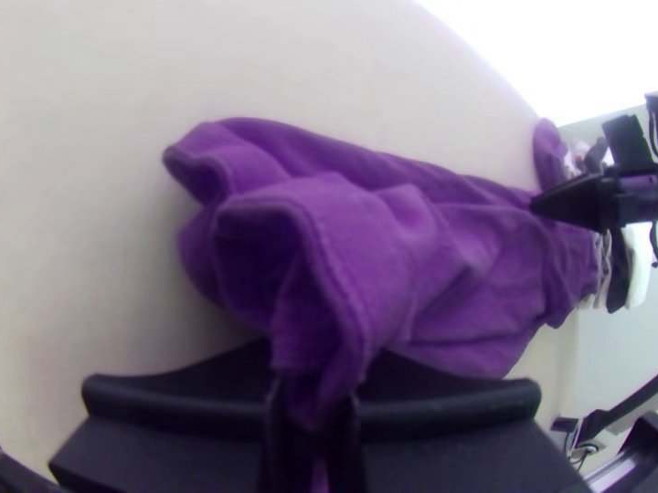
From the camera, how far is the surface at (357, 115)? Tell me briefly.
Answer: About 0.177 meters.
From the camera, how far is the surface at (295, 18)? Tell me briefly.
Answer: About 0.160 meters.
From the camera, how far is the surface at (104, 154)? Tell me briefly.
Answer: About 0.094 meters.
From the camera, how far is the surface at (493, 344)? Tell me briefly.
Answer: About 0.205 meters.
